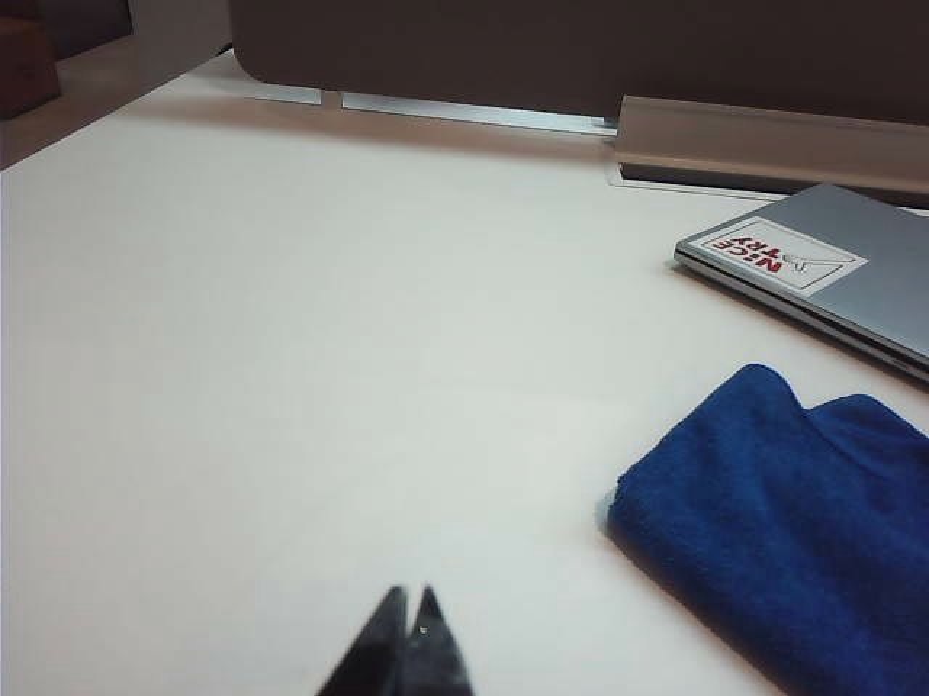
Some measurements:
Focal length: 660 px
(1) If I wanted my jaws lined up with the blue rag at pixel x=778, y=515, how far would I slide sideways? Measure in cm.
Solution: right 13.1 cm
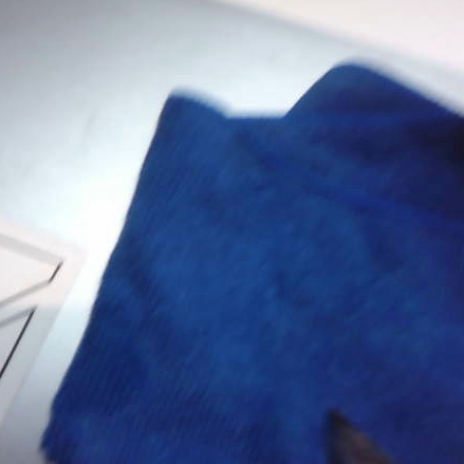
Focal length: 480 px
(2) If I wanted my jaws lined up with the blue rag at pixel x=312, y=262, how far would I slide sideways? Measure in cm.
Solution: right 4.8 cm
